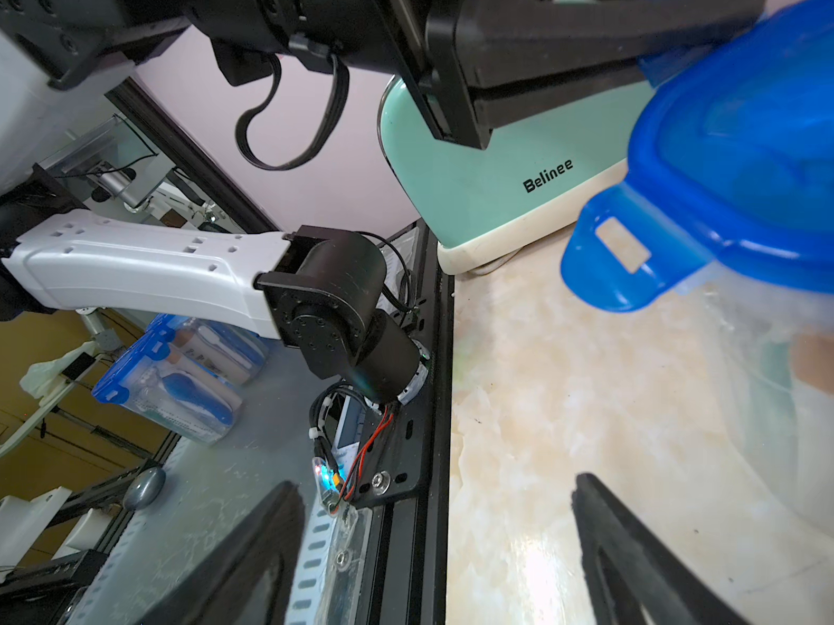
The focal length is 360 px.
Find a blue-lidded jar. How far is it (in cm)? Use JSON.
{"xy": [782, 201], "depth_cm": 7.4}
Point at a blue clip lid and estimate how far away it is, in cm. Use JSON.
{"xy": [793, 146], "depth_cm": 7.9}
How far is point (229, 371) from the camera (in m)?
0.521
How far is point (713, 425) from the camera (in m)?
0.180
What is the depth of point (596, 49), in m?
0.101
